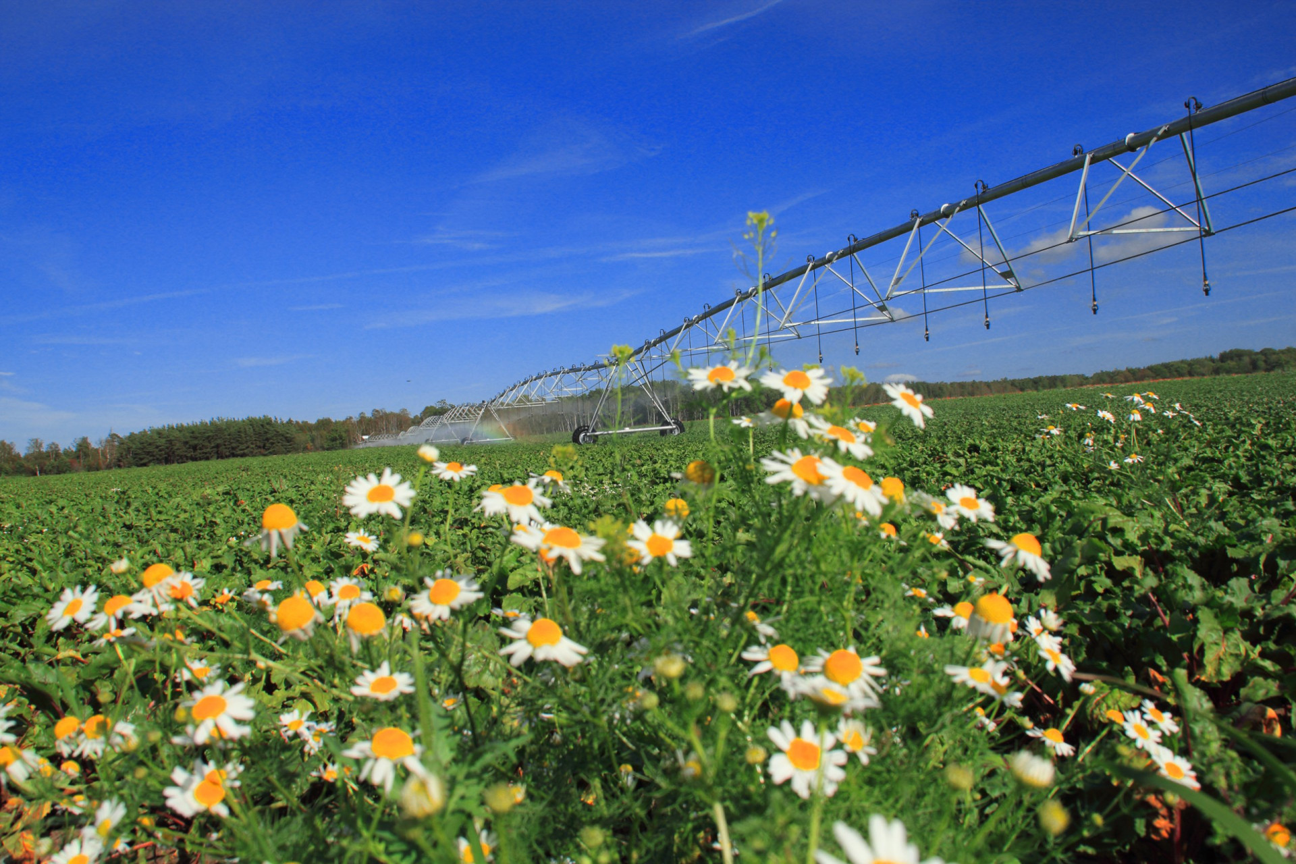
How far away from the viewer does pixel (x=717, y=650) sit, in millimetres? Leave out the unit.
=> 315
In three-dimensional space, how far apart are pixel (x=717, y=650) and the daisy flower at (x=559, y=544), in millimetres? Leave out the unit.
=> 84
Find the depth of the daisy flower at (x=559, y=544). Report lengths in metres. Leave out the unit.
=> 0.301
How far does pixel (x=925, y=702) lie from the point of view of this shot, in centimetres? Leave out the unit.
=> 31.1
